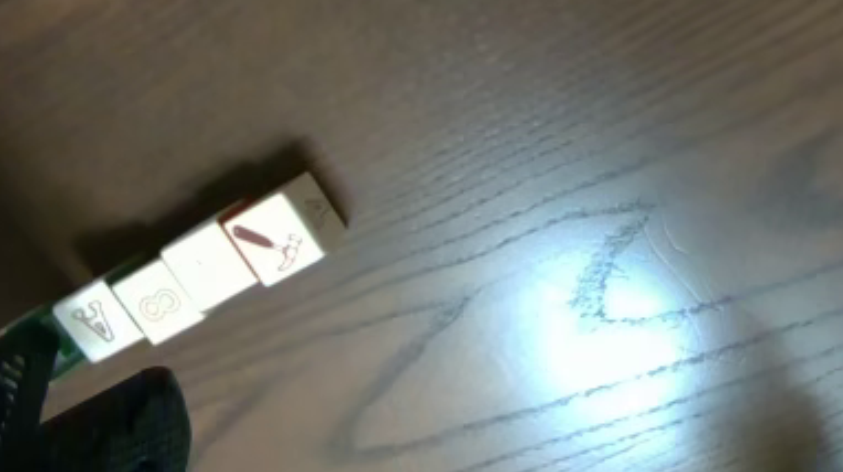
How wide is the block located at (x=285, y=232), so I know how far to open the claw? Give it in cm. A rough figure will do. Best guess: 4 cm.
